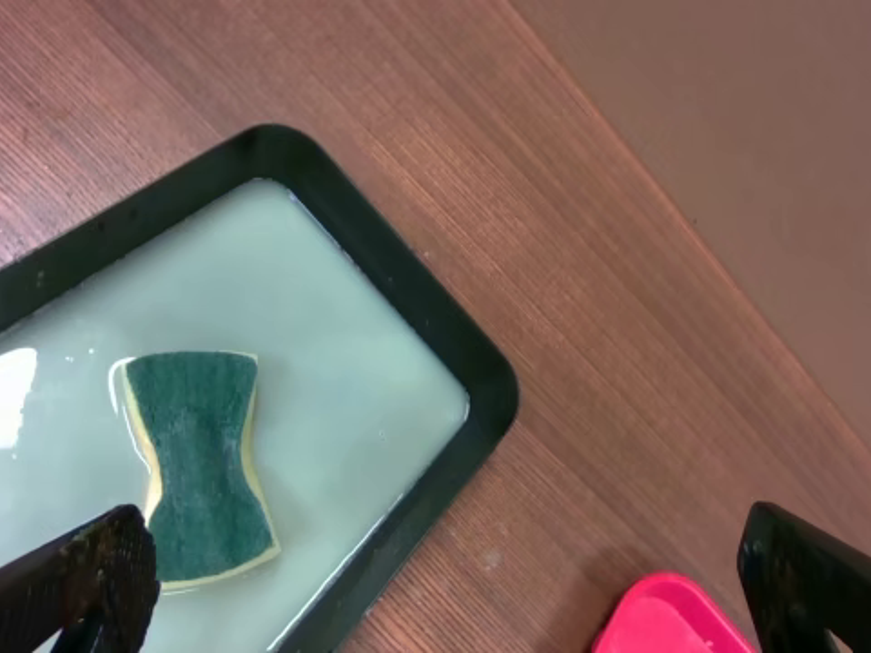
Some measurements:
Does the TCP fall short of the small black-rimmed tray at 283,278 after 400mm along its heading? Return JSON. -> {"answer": false}
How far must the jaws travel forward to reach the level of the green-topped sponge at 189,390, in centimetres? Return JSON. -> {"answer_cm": 12.7}
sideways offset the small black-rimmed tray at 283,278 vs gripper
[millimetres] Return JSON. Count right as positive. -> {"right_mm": -82}
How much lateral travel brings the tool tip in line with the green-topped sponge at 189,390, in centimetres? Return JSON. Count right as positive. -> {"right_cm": -10.2}
